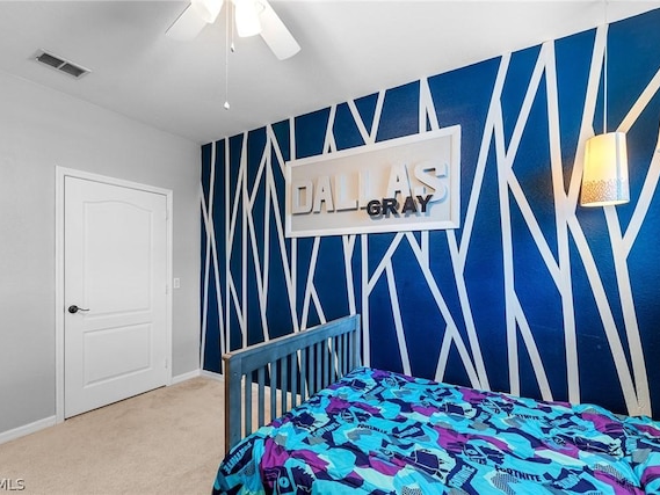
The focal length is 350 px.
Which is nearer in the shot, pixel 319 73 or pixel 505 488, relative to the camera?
pixel 505 488

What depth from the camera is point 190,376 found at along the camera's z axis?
3.61m

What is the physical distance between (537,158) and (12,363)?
12.2 feet

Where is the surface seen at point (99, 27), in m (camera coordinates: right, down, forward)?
(-1.30, -1.24, 1.90)

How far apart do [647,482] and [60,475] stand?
2766mm

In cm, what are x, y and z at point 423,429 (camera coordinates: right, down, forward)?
(43, 83, 161)

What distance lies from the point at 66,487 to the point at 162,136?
9.43 feet

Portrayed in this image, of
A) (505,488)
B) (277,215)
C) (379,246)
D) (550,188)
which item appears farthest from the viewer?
(277,215)

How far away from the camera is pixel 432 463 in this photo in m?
1.35

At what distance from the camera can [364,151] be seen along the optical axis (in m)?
2.73

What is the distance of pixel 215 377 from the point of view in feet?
11.8

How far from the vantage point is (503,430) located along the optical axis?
1612 millimetres

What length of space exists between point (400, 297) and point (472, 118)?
1.30m

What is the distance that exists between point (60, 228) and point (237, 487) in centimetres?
238

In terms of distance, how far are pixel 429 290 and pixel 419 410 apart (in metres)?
0.88

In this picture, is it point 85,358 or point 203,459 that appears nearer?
point 203,459

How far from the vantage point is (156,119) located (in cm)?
313

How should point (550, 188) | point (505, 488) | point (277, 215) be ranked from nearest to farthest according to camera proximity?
point (505, 488) < point (550, 188) < point (277, 215)

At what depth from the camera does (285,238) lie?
312 centimetres

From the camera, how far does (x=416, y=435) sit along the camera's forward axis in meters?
1.56

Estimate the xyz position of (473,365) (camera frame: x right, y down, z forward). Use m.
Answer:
(0.93, 0.76, 2.30)

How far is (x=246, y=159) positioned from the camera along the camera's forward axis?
3400 mm
